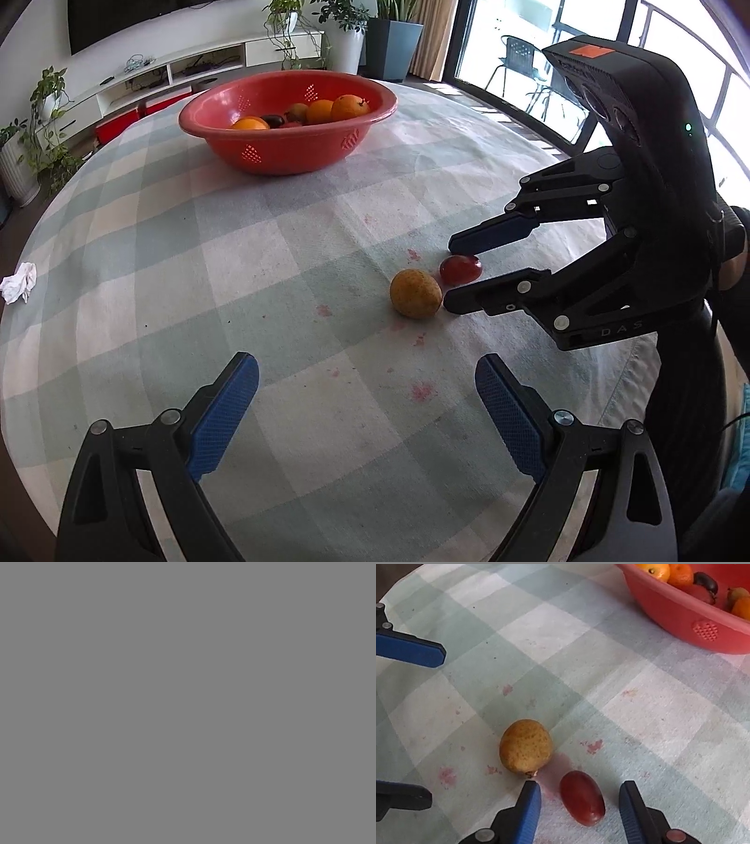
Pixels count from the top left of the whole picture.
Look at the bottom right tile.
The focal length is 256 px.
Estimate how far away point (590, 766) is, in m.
0.136
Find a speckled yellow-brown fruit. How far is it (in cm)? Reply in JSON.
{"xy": [526, 746], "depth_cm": 11.9}
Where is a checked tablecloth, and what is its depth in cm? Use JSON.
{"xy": [682, 726], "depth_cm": 14.8}
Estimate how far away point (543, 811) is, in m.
0.125
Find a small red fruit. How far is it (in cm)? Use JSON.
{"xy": [582, 797], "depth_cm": 11.4}
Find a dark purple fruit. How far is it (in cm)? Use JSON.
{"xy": [706, 580], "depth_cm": 19.9}
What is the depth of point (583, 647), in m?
0.179
